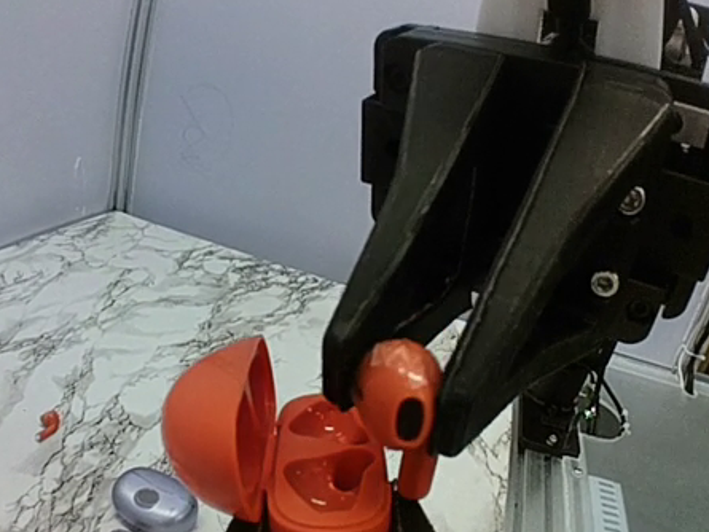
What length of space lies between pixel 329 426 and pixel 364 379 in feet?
0.09

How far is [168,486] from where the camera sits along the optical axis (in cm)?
34.3

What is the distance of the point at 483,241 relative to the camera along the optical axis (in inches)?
5.41

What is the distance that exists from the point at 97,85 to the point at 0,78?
212 mm

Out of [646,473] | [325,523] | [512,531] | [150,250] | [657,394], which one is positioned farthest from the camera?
[150,250]

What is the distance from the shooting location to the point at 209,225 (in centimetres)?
90.8

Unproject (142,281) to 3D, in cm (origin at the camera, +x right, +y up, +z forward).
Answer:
(-28.0, -2.2, 67.5)

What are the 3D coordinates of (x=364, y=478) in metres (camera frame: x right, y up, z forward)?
(0.002, -0.035, 0.084)

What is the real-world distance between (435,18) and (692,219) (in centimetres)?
68.2

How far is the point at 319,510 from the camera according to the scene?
0.08 metres

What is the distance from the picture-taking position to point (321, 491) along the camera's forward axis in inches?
3.17

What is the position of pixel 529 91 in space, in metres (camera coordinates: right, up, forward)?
(0.040, 0.039, 0.113)

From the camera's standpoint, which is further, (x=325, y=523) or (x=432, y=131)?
(x=432, y=131)

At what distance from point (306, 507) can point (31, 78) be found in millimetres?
793

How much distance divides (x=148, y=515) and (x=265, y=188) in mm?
613

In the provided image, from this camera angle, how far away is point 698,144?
10.9cm

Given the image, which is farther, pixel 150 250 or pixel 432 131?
pixel 150 250

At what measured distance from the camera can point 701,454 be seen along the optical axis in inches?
21.47

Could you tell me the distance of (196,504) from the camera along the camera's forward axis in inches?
13.59

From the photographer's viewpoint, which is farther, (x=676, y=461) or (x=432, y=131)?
(x=676, y=461)

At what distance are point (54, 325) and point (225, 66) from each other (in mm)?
502

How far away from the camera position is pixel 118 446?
399 millimetres

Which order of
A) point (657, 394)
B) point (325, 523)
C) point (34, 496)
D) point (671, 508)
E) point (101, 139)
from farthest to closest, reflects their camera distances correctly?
point (101, 139)
point (657, 394)
point (671, 508)
point (34, 496)
point (325, 523)
